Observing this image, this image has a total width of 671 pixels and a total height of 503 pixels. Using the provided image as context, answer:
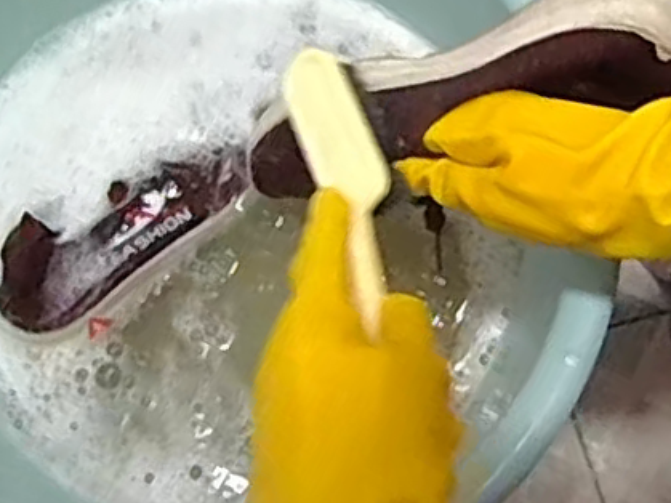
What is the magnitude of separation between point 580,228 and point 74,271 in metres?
0.334

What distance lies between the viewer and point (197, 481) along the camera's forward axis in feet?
1.856

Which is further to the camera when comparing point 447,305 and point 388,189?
point 447,305

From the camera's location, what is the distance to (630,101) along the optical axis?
437 mm

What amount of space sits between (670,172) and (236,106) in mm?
324

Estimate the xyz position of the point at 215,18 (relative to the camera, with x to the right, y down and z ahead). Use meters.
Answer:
(-0.083, -0.162, 0.634)

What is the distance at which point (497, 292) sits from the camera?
1.903 feet

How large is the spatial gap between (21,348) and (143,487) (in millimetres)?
116

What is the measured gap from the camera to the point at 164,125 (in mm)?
614

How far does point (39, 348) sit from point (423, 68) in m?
0.298

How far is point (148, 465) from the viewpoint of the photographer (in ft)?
1.866

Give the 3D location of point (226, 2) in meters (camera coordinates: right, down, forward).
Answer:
(-0.076, -0.174, 0.637)

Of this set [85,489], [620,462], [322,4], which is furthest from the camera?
[620,462]

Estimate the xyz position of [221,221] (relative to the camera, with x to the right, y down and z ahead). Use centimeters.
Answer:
(-7.4, -2.0, 60.5)

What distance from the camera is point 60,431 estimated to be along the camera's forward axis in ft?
1.894

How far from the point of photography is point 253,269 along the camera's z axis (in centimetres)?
59.6

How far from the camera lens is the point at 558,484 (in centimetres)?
74.5

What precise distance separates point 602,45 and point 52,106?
0.368 m

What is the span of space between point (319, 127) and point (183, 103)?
19.4cm

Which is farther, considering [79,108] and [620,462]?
[620,462]

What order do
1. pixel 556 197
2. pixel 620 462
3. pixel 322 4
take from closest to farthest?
pixel 556 197
pixel 322 4
pixel 620 462

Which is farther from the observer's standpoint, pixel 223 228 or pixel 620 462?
pixel 620 462

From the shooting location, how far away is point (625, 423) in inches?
29.52
